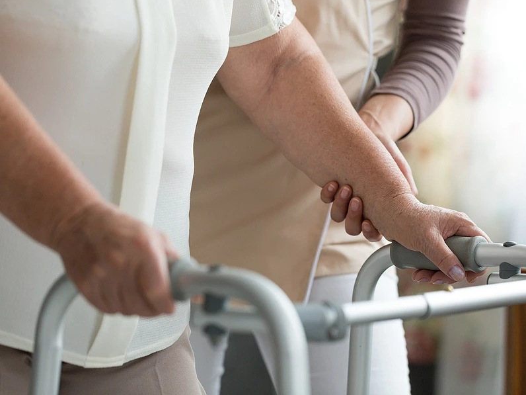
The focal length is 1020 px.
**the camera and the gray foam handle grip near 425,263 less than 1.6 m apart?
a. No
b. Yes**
b

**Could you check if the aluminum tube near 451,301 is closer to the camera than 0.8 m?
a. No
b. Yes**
a

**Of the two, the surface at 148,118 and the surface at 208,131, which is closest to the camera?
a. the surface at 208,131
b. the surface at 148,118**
b

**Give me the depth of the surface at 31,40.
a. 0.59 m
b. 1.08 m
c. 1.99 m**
b

